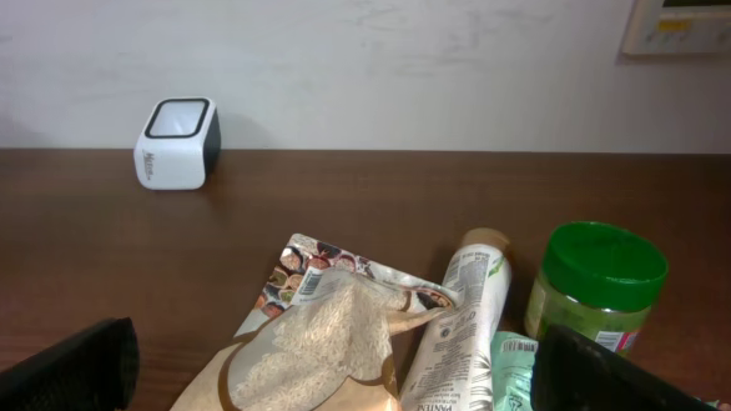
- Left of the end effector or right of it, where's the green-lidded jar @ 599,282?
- right
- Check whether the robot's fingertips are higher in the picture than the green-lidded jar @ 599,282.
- no
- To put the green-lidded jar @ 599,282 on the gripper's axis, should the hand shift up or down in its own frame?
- down
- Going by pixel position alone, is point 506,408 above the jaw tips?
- no
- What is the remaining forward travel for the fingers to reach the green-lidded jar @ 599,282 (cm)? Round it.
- approximately 12 centimeters
